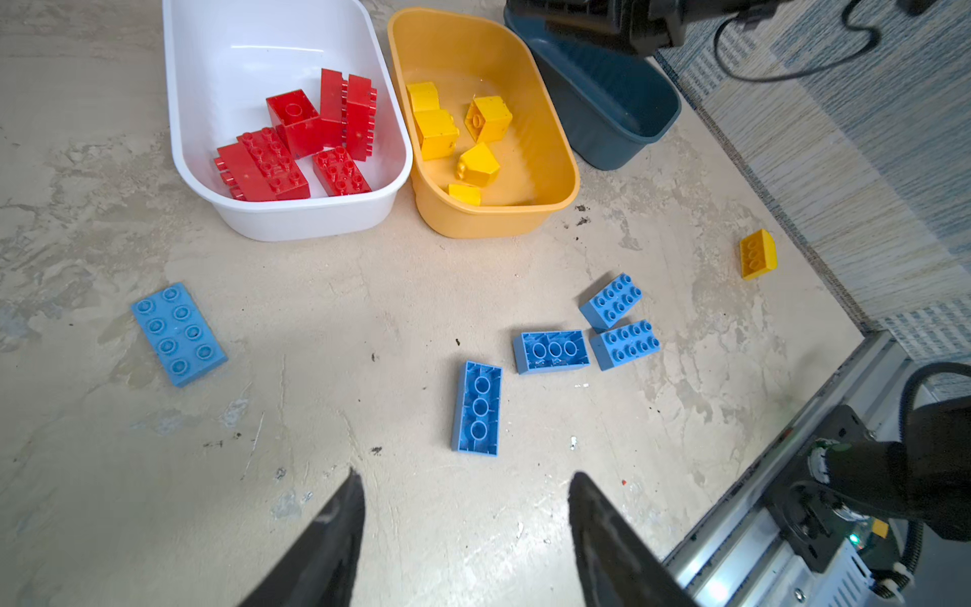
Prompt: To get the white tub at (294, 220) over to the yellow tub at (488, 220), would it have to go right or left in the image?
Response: Right

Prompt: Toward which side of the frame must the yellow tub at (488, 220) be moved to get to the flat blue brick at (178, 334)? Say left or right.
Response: Left

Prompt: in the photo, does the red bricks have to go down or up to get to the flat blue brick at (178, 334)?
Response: Down

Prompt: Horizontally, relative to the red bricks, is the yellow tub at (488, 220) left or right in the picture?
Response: Right

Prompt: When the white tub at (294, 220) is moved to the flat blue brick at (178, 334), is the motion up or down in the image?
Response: Down

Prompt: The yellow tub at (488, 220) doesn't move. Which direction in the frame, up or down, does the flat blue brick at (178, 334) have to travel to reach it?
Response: Up

